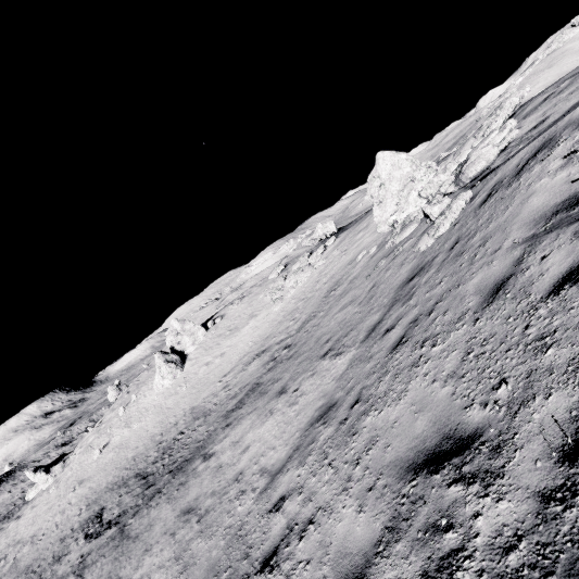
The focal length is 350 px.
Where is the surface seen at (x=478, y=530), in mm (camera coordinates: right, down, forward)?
(1605, 2049, 3099)

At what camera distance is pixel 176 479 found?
13.9 meters

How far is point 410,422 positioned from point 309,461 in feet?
8.96

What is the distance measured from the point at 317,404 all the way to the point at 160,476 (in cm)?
1134

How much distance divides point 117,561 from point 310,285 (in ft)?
53.1

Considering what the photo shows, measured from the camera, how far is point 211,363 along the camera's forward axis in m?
26.5

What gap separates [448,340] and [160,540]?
10320 mm

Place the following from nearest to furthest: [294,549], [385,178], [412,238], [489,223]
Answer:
[294,549] < [489,223] < [412,238] < [385,178]

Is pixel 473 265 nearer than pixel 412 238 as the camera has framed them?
Yes

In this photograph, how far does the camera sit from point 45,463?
158ft

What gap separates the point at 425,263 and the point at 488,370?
520cm

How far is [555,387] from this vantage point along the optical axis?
3.35 m

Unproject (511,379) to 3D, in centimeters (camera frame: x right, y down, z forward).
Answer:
(238, 97, 386)

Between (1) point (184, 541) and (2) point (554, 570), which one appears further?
(1) point (184, 541)

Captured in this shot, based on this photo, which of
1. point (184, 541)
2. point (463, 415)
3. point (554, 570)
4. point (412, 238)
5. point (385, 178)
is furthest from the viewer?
point (385, 178)

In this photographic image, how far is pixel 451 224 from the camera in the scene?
9.23 metres

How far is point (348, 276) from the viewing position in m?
17.2

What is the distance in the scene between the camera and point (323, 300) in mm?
17878

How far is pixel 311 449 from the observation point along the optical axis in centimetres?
711

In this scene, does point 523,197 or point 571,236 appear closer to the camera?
point 571,236

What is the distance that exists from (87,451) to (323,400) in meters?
28.2

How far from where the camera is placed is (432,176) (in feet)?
47.8

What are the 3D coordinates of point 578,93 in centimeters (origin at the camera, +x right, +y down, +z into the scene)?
(836, -568, 1011)
